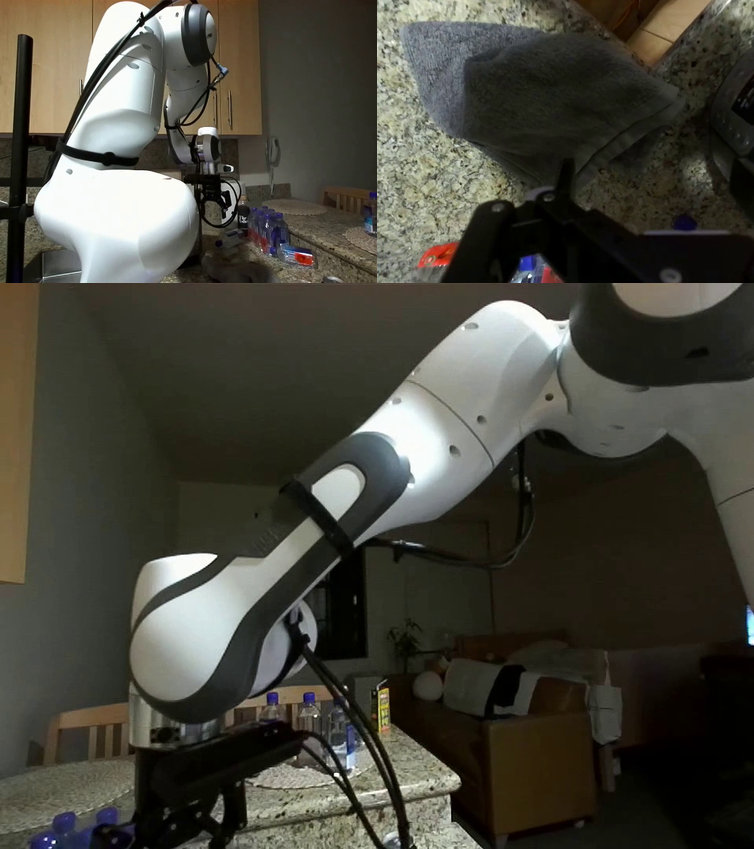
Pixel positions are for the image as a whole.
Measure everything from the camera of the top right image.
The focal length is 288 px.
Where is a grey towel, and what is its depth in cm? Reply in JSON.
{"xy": [552, 95], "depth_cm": 31.3}
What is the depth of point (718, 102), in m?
0.32
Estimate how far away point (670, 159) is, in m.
0.43
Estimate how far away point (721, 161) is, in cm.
31.6
